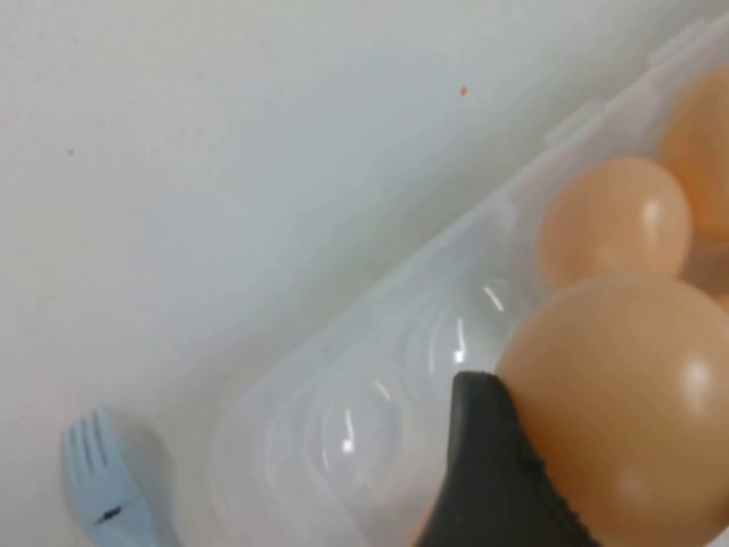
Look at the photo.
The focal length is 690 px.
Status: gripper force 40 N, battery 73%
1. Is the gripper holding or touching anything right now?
Yes, it seems to be holding a brown egg.
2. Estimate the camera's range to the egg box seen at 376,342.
243 mm
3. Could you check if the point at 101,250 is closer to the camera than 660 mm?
Yes
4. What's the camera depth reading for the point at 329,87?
266 mm
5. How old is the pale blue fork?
The photo can't show how old the fork is.
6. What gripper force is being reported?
40 N
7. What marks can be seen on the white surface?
A few tiny specks, one orange-red
